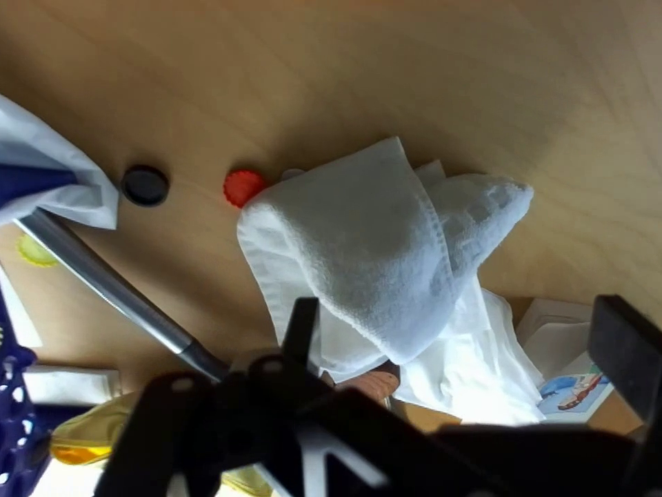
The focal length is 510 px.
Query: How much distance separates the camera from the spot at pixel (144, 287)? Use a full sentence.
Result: The photo places the spot at pixel (144, 287) at a depth of 43.1 centimeters.
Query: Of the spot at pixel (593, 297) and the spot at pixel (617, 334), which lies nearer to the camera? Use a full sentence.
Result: Measured from the camera, the closer of the spot at pixel (593, 297) and the spot at pixel (617, 334) is the spot at pixel (617, 334).
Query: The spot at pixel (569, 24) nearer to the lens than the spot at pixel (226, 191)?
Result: yes
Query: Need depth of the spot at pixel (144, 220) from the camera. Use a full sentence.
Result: The range from the camera to the spot at pixel (144, 220) is 39.4 centimeters.
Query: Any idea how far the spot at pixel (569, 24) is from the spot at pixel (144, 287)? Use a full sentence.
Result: The vector from the spot at pixel (569, 24) to the spot at pixel (144, 287) has a length of 37.1 centimeters.
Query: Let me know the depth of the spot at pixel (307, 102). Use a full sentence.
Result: Measured from the camera, the spot at pixel (307, 102) is 34.3 centimeters away.
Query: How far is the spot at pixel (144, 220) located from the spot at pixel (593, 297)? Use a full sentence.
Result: The segment joining the spot at pixel (144, 220) and the spot at pixel (593, 297) has a length of 39.1 centimeters.
